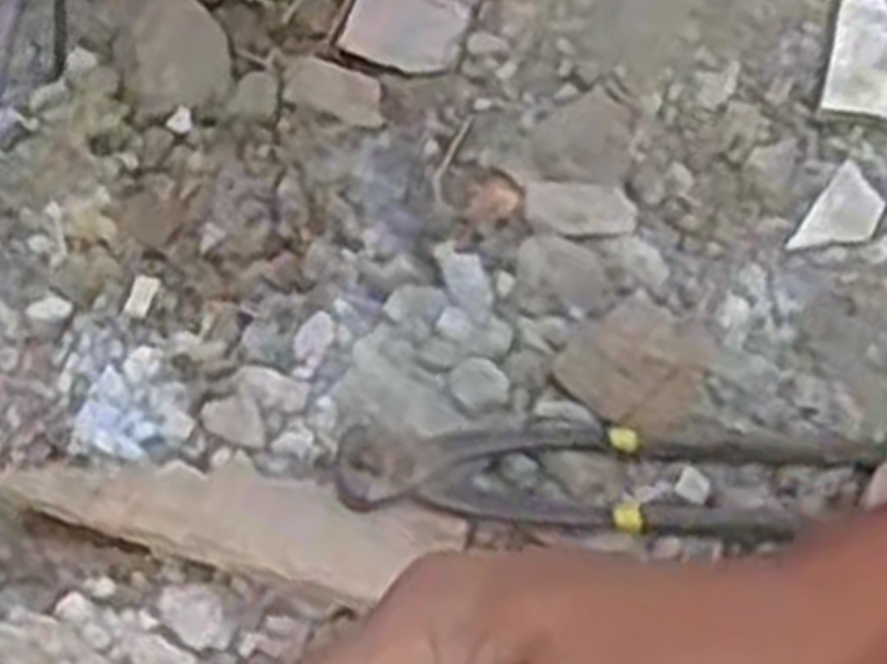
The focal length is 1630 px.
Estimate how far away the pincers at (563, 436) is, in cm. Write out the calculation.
Opposite edges: (334, 488), (810, 519)
True size ≈ 19.2 cm
Apparent size = √((810 - 334)² + (519 - 488)²) = 477 px
Depth = focal length × true size / apparent size = 1630 × 19.2 / 477 = 65.6 cm
